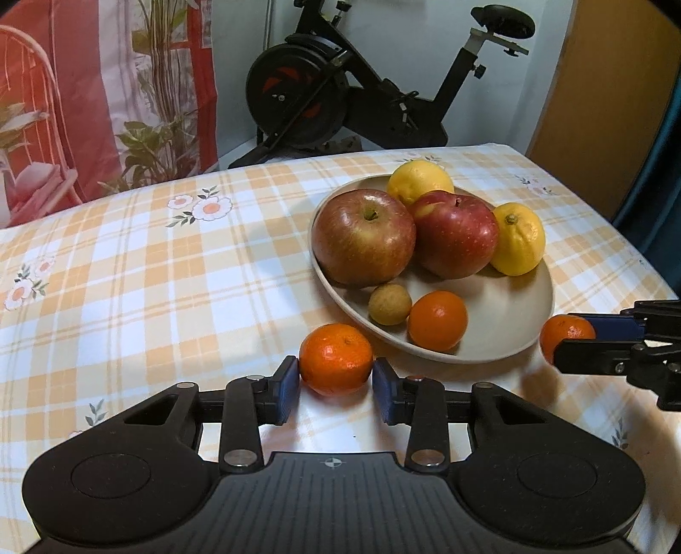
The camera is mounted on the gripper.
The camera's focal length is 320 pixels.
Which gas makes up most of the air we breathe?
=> Nitrogen.
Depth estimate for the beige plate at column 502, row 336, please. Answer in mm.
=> around 195mm
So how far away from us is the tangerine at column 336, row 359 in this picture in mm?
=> around 149mm
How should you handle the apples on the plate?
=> Grip them gently but securely around the sides so they don't bruise or slip.
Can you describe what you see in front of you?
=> My gripper is around a small orange fruit on a checked floral tablecloth, next to a plate of mixed fruit, with another gripper holding an orange fruit at the right and an exercise bike in the background.
